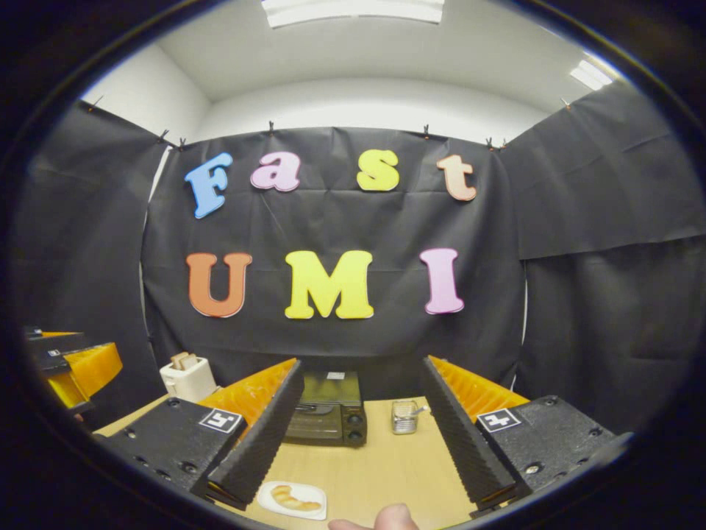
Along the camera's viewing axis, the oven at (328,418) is 47.2 cm out.
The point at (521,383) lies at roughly 74.8 cm from the camera.
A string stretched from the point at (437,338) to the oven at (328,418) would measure 58.9 cm.
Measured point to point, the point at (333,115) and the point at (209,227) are 97.6 cm apart.
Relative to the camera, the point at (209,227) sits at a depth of 89.0 cm.
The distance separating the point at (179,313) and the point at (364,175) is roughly 109.1 cm.
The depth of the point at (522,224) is 90.8 cm.
